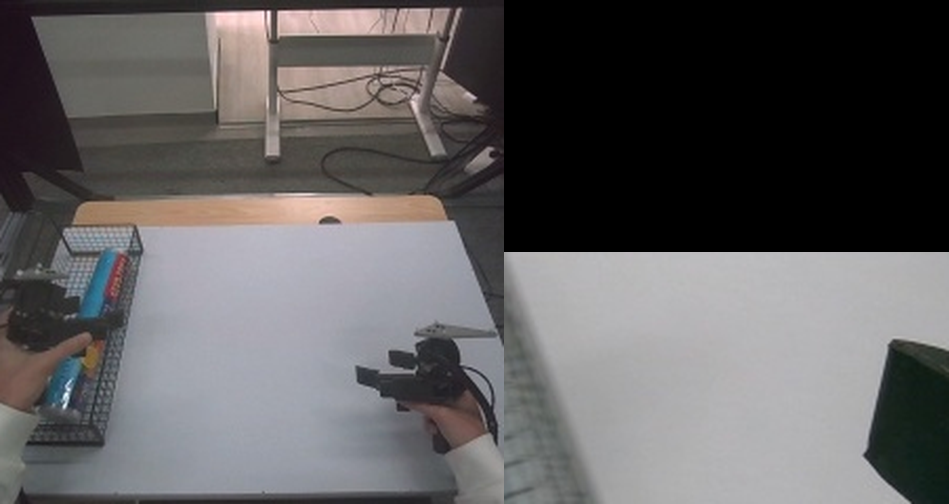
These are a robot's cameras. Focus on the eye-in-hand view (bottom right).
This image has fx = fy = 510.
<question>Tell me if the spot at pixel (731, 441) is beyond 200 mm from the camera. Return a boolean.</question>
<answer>True</answer>
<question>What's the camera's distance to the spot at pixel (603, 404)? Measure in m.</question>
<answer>0.248 m</answer>
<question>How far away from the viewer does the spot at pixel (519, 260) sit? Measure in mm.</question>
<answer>268 mm</answer>
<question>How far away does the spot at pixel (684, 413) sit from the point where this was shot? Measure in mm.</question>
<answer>263 mm</answer>
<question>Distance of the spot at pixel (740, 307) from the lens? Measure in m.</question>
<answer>0.310 m</answer>
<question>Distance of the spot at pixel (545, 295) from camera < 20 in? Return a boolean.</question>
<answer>True</answer>
